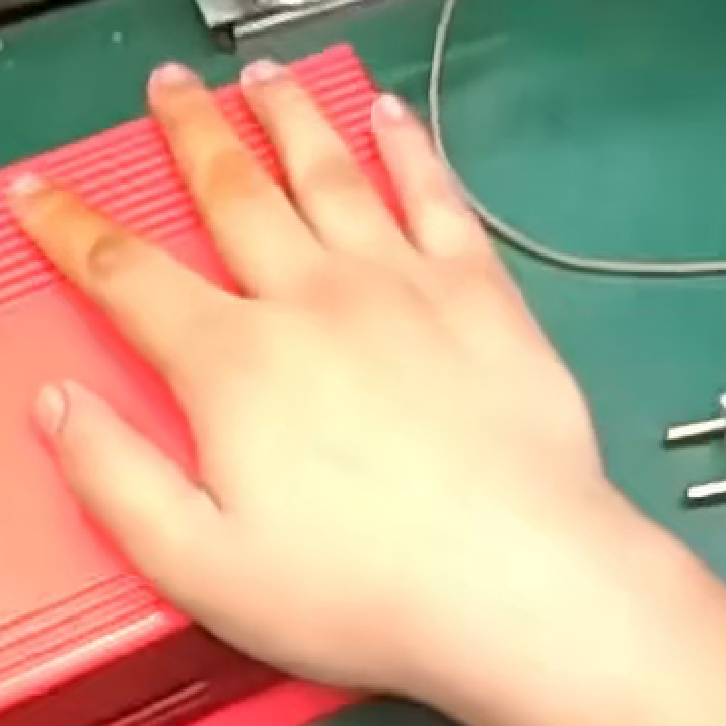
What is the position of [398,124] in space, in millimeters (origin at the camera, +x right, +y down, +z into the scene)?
(10, -64, 383)

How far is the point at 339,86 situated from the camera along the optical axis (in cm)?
40.1

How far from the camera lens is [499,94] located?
1.595 feet

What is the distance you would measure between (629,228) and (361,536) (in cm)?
19.5

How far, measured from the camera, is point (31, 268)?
37.2 cm

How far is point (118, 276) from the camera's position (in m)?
0.345

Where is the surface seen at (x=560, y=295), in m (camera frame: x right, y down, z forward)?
(0.060, -0.021, 0.442)

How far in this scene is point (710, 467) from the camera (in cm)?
41.5

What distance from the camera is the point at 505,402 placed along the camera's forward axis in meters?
0.322

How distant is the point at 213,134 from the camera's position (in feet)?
1.225

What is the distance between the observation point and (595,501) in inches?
12.61

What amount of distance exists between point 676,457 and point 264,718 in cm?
13.6

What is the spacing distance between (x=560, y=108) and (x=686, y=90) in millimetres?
45

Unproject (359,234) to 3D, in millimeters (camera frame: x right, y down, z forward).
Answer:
(-1, -32, 359)

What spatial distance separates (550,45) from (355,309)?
20.4 cm

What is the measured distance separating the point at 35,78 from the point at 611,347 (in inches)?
8.63

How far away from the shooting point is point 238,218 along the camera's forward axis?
1.187 ft
